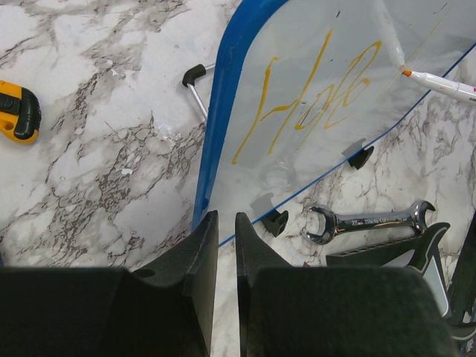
I need the distance between the fingertips and the whiteboard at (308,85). (Unit: cm) Roughly is fine.

8 centimetres

Is the marker at (458,91) beyond where the jaws end up after a 5.4 centimetres advance along their pointing direction? (yes/no)

yes

Sideways distance, fingertips to the marker at (458,91) (cm)? Roughly is fine.

right 14 centimetres

Which way is the wrench from the fingertips, left or right, and how far (cm)? Roughly is fine.

right 23 centimetres

